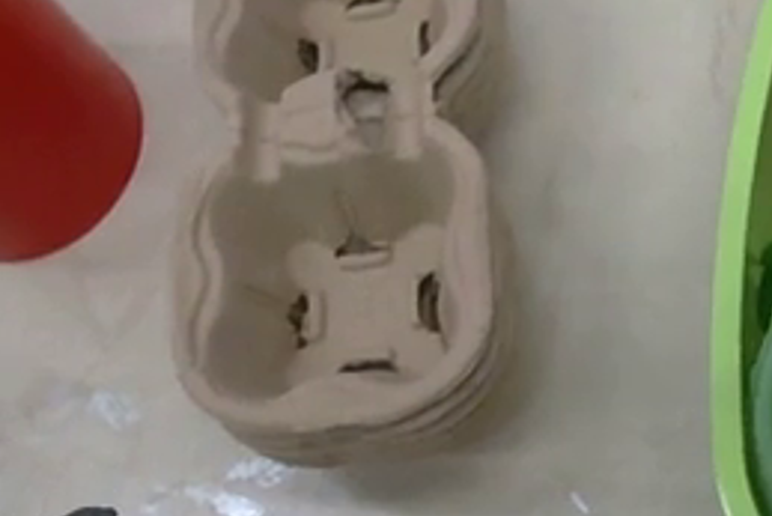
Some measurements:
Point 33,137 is six centimetres above the work surface.
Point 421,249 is four centimetres above the work surface.
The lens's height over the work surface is forty centimetres.
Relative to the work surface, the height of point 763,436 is eight centimetres.
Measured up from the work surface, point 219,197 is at eight centimetres.
